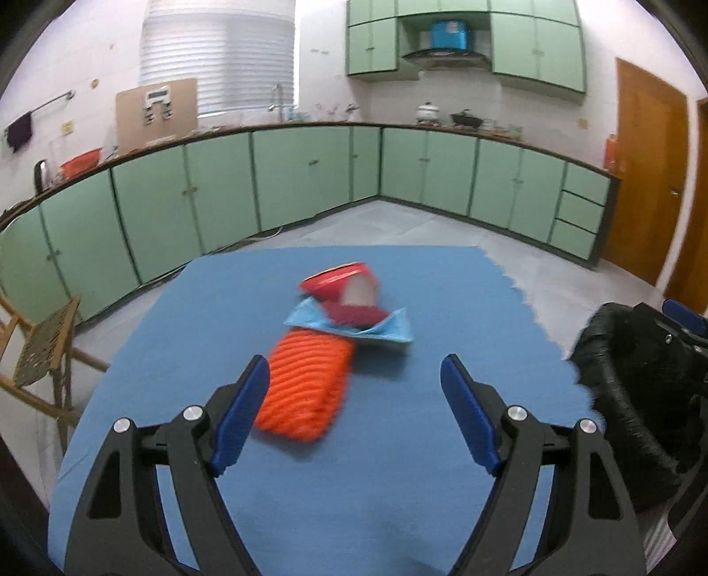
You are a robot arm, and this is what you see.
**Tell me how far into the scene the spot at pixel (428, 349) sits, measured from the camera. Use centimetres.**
27.6

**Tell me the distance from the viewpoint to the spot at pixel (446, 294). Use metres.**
0.358

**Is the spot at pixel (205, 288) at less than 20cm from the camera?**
nope

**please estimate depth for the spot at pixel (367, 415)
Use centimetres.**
21.4

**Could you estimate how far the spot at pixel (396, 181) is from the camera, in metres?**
2.423

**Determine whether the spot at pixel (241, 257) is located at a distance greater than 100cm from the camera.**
nope

